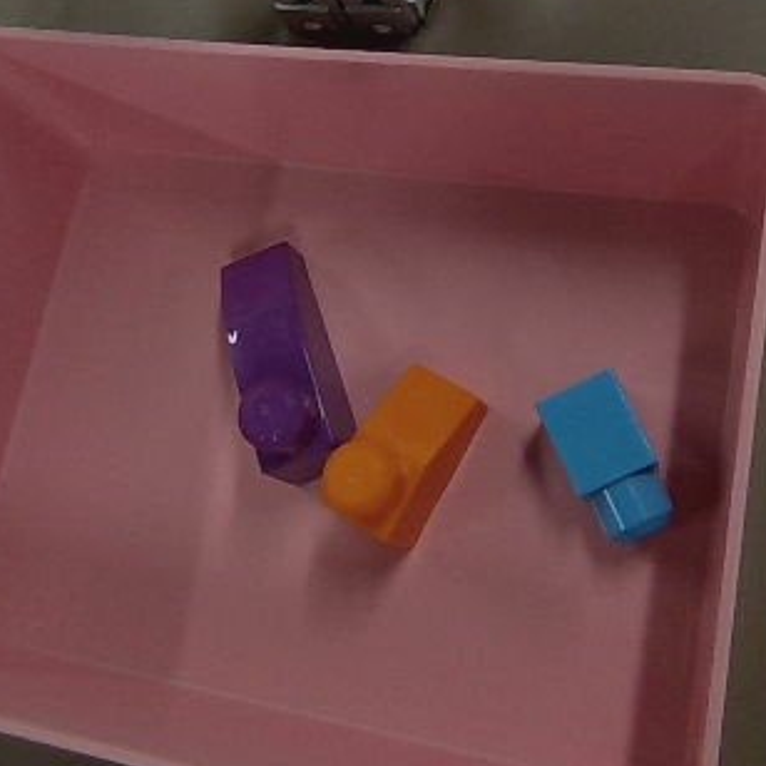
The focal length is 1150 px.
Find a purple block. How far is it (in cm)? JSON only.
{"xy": [294, 416], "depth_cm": 41.3}
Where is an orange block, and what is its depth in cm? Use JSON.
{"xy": [389, 473], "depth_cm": 40.1}
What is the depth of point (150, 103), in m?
0.476
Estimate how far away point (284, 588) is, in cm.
45.3
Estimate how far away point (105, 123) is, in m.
0.507
